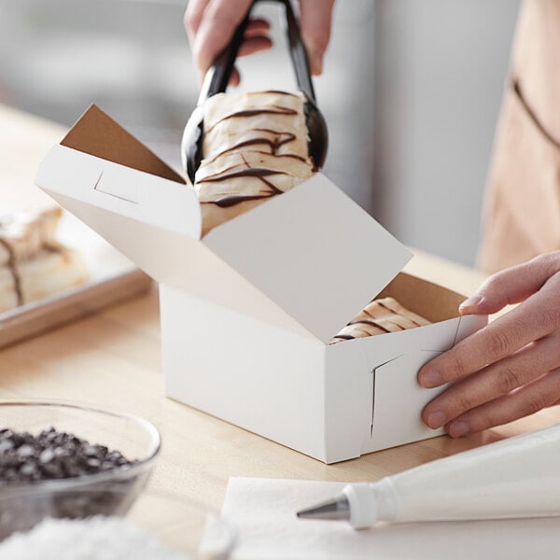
**Looking at this photo, what's the depth of the white bakery box at [264, 300] (mm)? Reply in plain English.**
The white bakery box at [264, 300] sits about 883 millimeters away.

**Quick one: depth of the bakery box lid at [240, 254] (mm)? Reply in plain English.**
Roughly 851 millimeters from the viewpoint.

**Tell me the distance from the camera to the metal piping tip at [329, 510]. In mm, please. Reply in plain English.**
About 835 millimeters from the camera.

**How far off is the cake slice at [250, 151] from whoever took this picture (mm)? Reply in plain English.**
That's 941 millimeters.

